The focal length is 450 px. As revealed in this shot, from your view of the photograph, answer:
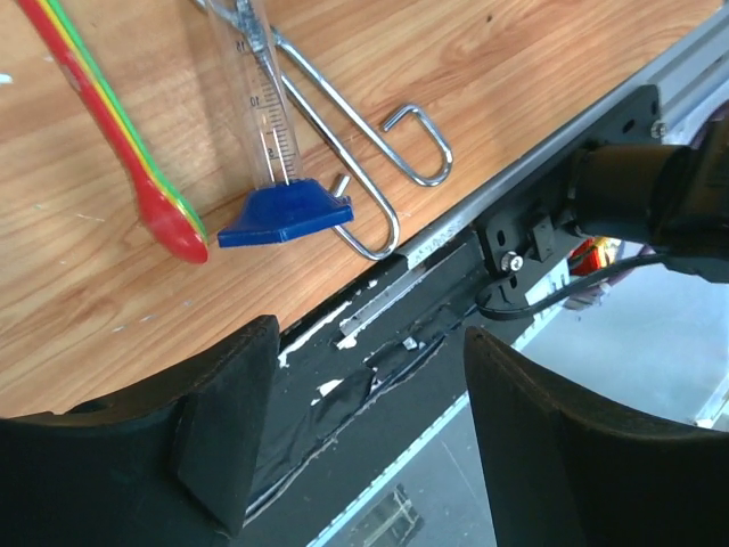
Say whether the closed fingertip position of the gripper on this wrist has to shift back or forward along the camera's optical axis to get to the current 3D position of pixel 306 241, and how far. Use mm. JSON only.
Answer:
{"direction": "forward", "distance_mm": 65}

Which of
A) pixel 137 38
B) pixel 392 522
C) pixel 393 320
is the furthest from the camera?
pixel 392 522

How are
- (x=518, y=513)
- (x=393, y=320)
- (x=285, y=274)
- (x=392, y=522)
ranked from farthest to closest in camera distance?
(x=392, y=522), (x=393, y=320), (x=285, y=274), (x=518, y=513)

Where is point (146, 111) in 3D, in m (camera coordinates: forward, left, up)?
(0.164, 0.084, 0.062)

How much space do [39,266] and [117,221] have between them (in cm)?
3.0

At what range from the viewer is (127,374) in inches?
7.25

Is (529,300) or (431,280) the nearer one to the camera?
(431,280)

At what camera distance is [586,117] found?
30.9 cm

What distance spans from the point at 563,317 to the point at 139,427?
0.34 meters

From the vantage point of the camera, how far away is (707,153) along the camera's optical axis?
0.731 ft

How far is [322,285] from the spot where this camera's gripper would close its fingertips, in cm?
8.1

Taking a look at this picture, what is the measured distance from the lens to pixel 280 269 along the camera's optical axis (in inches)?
8.28

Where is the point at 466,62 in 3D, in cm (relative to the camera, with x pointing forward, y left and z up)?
(23.8, -5.1, 11.6)

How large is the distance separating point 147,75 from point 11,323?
10.2 centimetres

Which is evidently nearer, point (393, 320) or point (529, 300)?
point (393, 320)

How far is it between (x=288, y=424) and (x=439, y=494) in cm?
14.9

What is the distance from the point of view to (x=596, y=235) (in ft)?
0.98

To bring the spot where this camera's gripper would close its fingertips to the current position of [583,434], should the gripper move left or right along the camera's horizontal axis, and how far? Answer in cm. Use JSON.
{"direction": "right", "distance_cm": 3.3}

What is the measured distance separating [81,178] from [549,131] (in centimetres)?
26.4

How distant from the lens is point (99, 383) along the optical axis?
179 mm

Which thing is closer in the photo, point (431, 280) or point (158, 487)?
point (158, 487)

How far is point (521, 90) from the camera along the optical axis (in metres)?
0.27

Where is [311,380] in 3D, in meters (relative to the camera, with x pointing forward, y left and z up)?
(0.237, 0.032, -0.054)

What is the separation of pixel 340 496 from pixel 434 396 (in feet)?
0.28

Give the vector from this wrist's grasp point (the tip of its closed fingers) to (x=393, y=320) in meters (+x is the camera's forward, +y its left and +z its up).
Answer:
(0.109, -0.013, -0.006)

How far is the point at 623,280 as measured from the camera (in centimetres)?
39.4

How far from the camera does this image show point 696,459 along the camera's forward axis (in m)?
0.04
